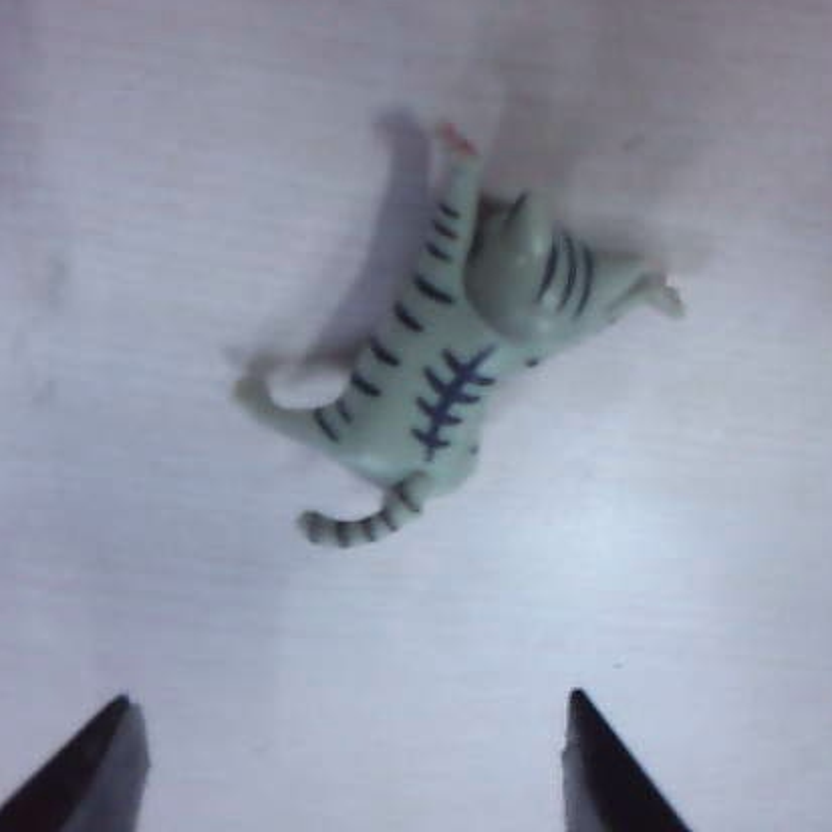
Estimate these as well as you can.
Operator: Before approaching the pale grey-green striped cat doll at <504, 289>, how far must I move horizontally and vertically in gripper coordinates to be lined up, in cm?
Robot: 1.5cm right, 2.8cm up.
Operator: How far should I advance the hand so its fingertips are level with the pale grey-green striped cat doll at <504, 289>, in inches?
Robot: Around 1.6in.
